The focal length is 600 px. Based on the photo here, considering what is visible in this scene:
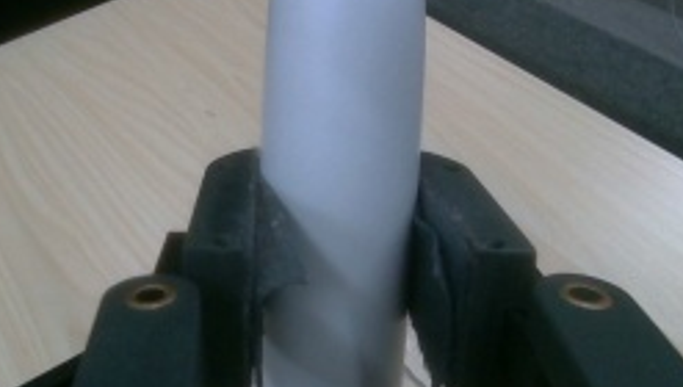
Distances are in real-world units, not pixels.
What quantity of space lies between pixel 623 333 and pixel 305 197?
4.2 centimetres

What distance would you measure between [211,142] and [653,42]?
1555 millimetres

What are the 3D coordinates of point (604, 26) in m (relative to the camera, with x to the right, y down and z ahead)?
(0.697, -0.451, 1.666)

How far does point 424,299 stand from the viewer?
8.9 centimetres

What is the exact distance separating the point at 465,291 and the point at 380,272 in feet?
0.053

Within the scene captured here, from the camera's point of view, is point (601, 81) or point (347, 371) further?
point (601, 81)

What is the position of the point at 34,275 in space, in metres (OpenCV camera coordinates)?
(-0.175, 0.047, 0.329)

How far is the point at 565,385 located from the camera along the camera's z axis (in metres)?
0.064

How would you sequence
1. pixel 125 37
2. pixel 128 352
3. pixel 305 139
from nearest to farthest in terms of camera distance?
pixel 128 352 < pixel 305 139 < pixel 125 37

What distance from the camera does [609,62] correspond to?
1.621 m

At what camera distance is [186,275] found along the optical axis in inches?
2.82

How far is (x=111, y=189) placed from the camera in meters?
0.372

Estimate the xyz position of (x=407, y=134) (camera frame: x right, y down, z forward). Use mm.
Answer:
(9, -9, 88)

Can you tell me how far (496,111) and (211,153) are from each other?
20.0cm

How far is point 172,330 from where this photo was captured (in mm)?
62

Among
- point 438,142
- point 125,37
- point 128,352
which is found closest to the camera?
point 128,352

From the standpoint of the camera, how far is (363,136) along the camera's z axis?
8.5cm

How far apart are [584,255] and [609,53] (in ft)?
4.717

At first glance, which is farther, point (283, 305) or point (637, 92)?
point (637, 92)

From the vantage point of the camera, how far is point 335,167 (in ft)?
0.279

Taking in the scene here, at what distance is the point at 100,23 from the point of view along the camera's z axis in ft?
1.605

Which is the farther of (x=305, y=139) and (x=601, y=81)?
(x=601, y=81)

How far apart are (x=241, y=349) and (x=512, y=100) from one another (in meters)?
0.398
